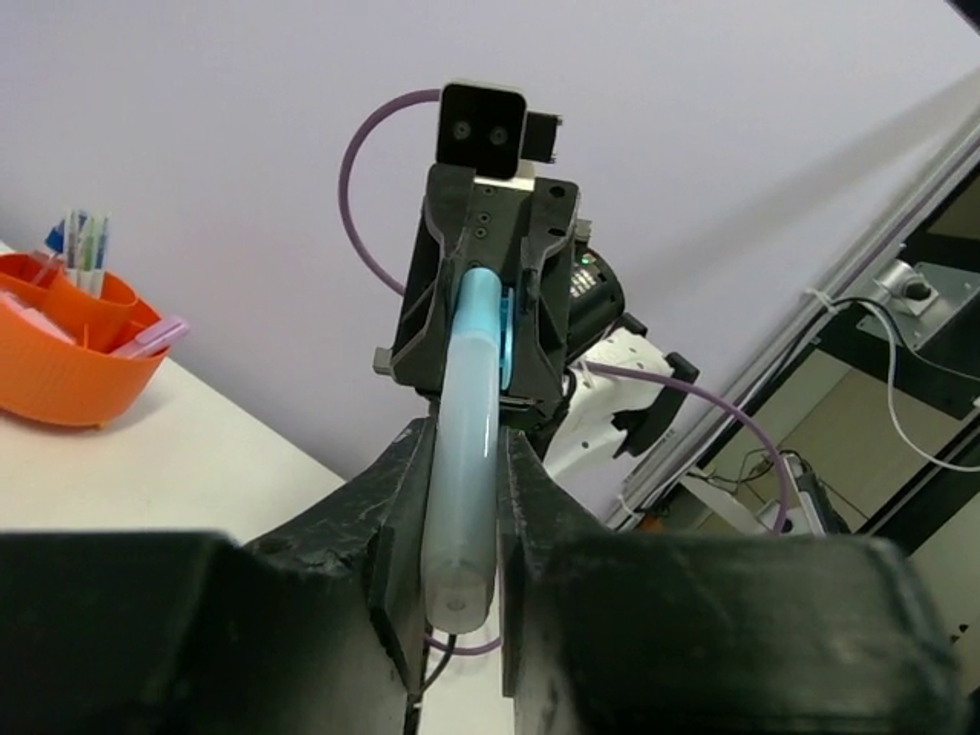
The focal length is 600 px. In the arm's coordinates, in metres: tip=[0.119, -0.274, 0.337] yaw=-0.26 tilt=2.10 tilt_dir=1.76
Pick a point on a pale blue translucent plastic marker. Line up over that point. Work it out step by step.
Pale blue translucent plastic marker: pixel (461, 513)
Spot straight below the gripper: (465, 440)
Error right in the picture: about 0.004 m
Error up in the picture: about -0.033 m
Picture right, in the arm's axes = (cos(yaw), sin(yaw)) = (cos(-0.26), sin(-0.26)) = (0.966, -0.257)
Picture up, in the arm's axes = (-sin(yaw), cos(yaw)) = (0.257, 0.966)
Move = error right * picture right + error up * picture up = 0.004 * (0.966, -0.257) + (-0.033) * (0.257, 0.966) = (-0.005, -0.033) m
Target = tip + move = (0.119, -0.274) + (-0.005, -0.033) = (0.114, -0.307) m
Length of the move = sqrt((-0.005)^2 + (-0.033)^2) = 0.033 m
Already lined up (within 0.02 m)? 0.033 >= 0.02, so no
